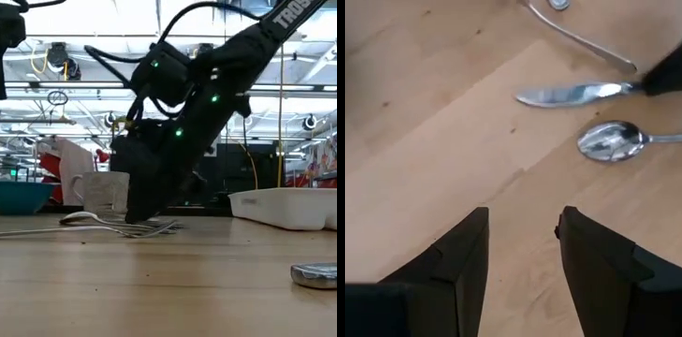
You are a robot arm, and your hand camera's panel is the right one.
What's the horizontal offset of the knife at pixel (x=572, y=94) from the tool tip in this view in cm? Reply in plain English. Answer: Approximately 6.1 centimeters right.
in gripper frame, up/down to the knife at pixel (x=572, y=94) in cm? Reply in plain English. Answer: Nudge it 2.6 centimeters up.
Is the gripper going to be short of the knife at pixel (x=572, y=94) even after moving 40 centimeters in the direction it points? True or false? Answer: False
